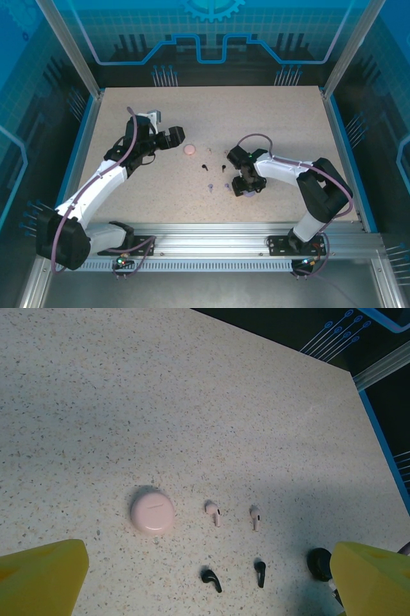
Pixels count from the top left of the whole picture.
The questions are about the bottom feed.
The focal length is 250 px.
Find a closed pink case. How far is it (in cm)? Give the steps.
Location: (153, 511)
Endpoints: (136, 498), (168, 529)
Size in the image = √((168 - 136)² + (529 - 498)²) = 45 px
True size ≈ 5.0 cm
Depth = focal length × true size / size in the image = 250 × 5.0 / 45 = 27.8 cm
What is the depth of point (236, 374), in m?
0.473
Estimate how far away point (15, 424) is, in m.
0.259
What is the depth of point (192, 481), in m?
0.340
